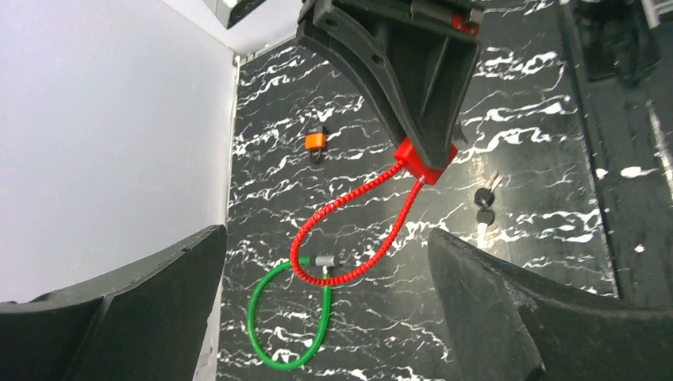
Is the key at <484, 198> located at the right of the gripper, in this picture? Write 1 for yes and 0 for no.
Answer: 1
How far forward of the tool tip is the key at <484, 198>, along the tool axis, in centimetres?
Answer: 22
